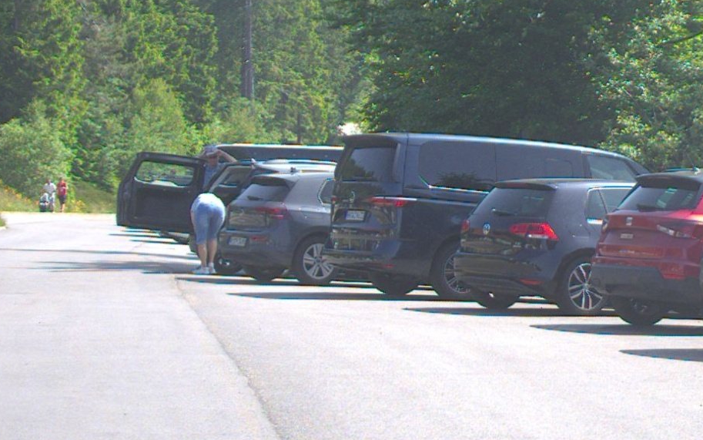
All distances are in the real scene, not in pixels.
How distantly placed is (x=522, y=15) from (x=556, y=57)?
2.99 feet

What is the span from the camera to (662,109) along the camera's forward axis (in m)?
45.2

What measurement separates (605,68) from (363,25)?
431 inches

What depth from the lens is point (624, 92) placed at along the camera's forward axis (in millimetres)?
39892

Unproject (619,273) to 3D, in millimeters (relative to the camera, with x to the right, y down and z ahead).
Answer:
(2527, 497, 24837)

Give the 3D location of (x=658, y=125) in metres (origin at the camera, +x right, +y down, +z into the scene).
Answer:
(4.46, -1.36, 38.12)

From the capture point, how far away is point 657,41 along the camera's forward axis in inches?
1547

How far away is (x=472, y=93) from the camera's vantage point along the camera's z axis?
41.8 metres

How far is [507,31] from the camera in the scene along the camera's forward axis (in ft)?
130

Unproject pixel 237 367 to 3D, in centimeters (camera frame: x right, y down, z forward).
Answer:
(-77, 100, 1802)

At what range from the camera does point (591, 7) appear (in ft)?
132

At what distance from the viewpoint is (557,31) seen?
40.7 m

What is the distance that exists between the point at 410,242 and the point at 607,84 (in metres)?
11.6

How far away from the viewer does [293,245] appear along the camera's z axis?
32863 millimetres

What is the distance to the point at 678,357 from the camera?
20.3 m
